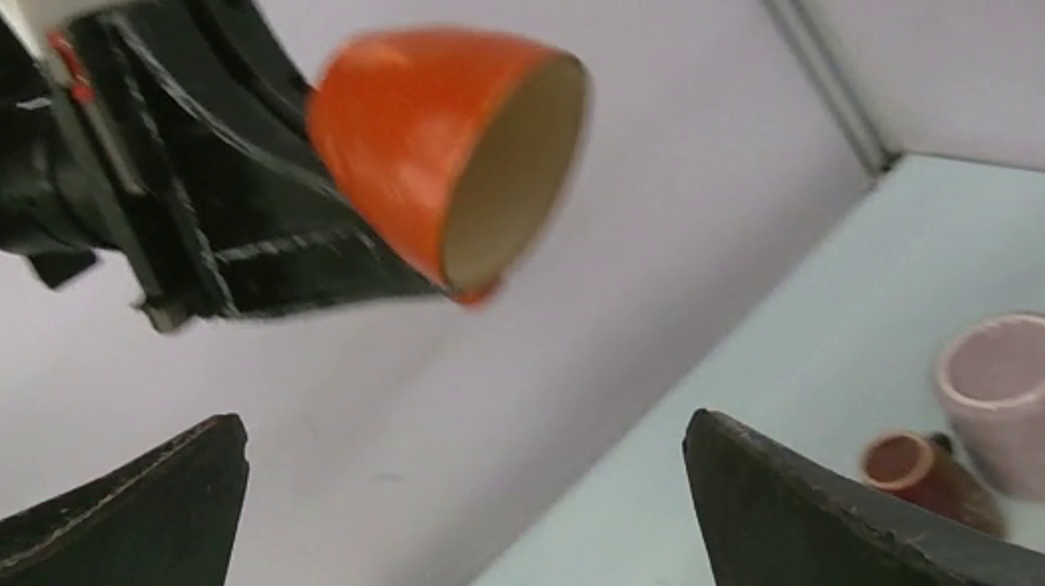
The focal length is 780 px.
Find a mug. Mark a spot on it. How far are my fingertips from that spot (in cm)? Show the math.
Where the fingertips would meet: pixel (455, 416), depth ≈ 14.9 cm
Mug: pixel (431, 146), depth ≈ 17.4 cm
Forward = object depth − fingertip depth = 17.4 − 14.9 = 2.5 cm
Right of the fingertips ≈ -0.5 cm
Down from the fingertips ≈ -5.7 cm
Straight-line distance = √(forward² + right² + down²) = √(2.5² + (-0.5)² + (-5.7)²) = 6.2 cm
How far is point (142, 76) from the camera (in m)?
0.223
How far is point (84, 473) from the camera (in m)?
0.731
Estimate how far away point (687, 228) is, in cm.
78.9
